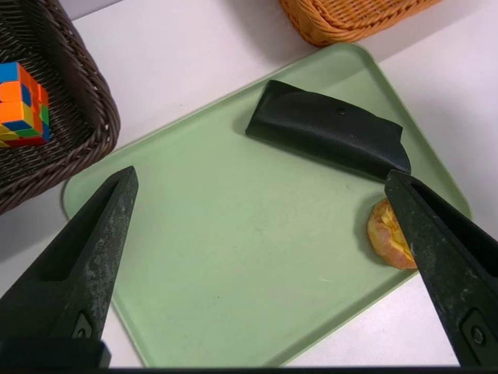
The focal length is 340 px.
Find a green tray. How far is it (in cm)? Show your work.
Pixel: (252, 269)
Edge pixels: (213, 103), (330, 332)
Apparent size = √((330 - 213)² + (332 - 103)²) = 257 px
True size ≈ 27.3 cm
Distance from the camera = focal length × true size / apparent size = 340 × 27.3 / 257 = 36.1 cm
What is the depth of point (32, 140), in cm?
31.9
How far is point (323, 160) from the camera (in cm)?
37.7
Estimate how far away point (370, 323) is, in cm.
34.9
